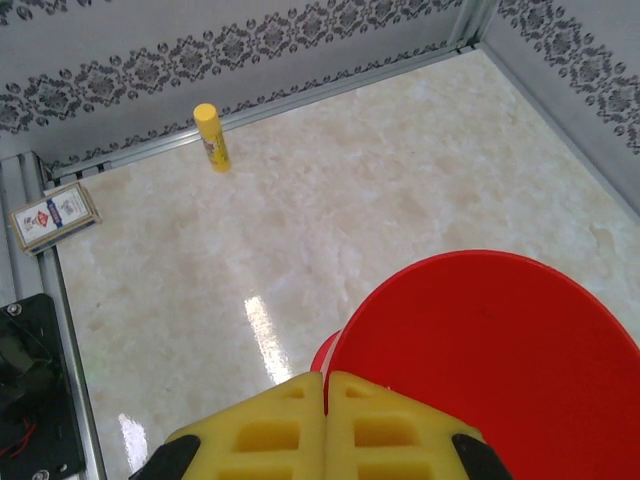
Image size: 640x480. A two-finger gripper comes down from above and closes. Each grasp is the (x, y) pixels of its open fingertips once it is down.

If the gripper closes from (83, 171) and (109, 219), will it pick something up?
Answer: No

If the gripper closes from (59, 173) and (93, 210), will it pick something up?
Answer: No

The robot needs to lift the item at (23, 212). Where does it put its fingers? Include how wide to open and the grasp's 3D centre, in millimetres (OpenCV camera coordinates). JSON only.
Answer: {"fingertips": [[46, 190], [73, 240]], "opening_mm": 89, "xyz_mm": [-332, -38, 495]}

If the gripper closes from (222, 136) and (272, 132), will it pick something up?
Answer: No

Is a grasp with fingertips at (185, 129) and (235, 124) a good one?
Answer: Yes

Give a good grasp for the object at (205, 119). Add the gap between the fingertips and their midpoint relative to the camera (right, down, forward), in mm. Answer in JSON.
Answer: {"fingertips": [[190, 135], [229, 125]], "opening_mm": 48, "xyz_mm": [-133, -138, 474]}

